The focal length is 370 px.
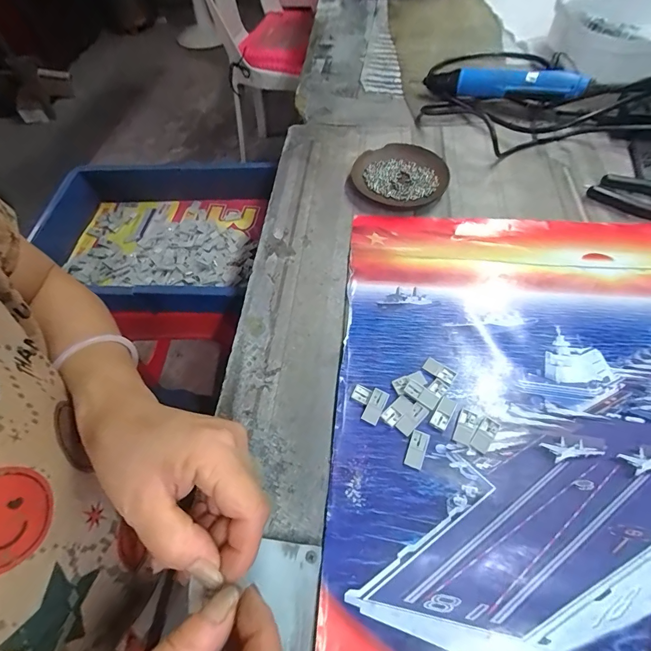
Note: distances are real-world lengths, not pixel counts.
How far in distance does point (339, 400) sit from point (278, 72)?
122.6 cm

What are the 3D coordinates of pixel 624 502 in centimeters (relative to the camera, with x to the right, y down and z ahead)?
(21.6, 12.8, 26.8)

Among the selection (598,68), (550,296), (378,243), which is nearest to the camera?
(550,296)

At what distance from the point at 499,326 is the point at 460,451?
12.9 centimetres

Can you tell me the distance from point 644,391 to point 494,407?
127 millimetres

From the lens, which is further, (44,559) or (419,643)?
(419,643)

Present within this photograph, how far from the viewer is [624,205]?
42.7cm

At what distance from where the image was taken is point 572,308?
0.356 m

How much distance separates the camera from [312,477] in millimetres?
286

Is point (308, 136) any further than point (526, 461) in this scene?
Yes

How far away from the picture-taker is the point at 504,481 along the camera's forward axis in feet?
0.914

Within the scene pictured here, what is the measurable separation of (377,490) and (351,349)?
0.393 ft

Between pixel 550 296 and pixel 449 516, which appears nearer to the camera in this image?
pixel 449 516

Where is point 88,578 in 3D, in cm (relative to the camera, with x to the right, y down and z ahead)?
(-14.3, 15.3, 22.4)

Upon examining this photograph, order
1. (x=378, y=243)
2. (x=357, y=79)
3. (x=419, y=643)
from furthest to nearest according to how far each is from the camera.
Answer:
(x=357, y=79), (x=378, y=243), (x=419, y=643)

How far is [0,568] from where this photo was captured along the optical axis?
17.7cm

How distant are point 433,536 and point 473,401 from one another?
108mm

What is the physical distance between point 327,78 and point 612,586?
28.66 inches

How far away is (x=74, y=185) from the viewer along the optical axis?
710 millimetres

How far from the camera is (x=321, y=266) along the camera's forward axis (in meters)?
0.402

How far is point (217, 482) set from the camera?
0.188 m

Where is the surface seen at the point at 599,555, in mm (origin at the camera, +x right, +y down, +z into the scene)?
(186, 156, 252)

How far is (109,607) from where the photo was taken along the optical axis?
23.7 cm
